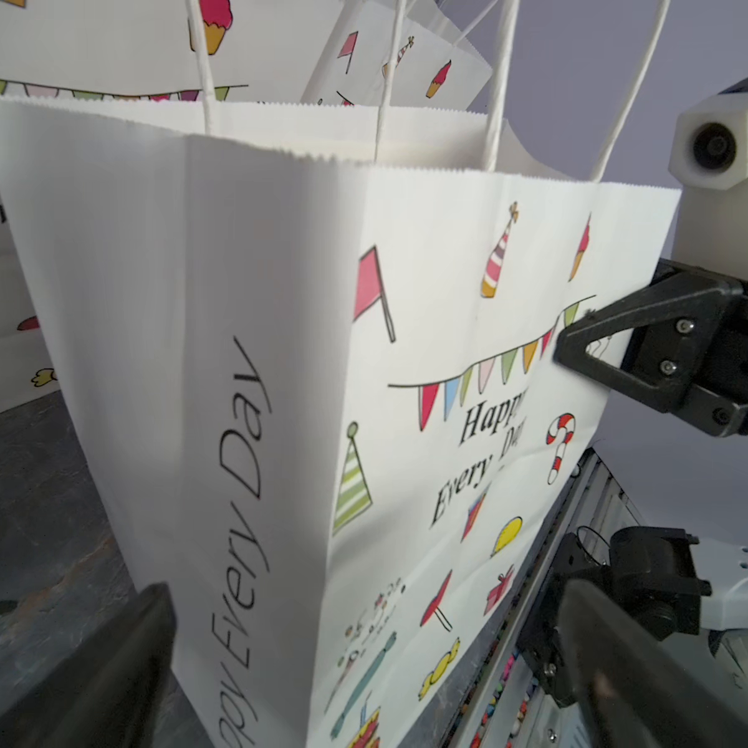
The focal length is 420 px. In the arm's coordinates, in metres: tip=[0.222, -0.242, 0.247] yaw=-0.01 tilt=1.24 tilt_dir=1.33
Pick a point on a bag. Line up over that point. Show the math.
Bag: at (355, 465)
Where the gripper would land: (134, 691)
Error right in the image ~ -0.008 m, after correcting for the viewing angle (in raw pixels, the point is right of the landing spot)
Error up in the image ~ 0.026 m
Image right, in the arm's axes = (cos(yaw), sin(yaw)) = (cos(-0.01), sin(-0.01)) = (1.000, -0.010)
Image up, in the arm's axes = (-sin(yaw), cos(yaw)) = (0.010, 1.000)
Move = error right * image right + error up * image up = -0.008 * (1.000, -0.010) + 0.026 * (0.010, 1.000) = (-0.008, 0.026) m
New position = tip + move = (0.222, -0.242) + (-0.008, 0.026) = (0.214, -0.216) m
Length of the move = sqrt((-0.008)**2 + 0.026**2) = 0.027 m
Already lined up (within 0.02 m)? 0.027 >= 0.02, so no
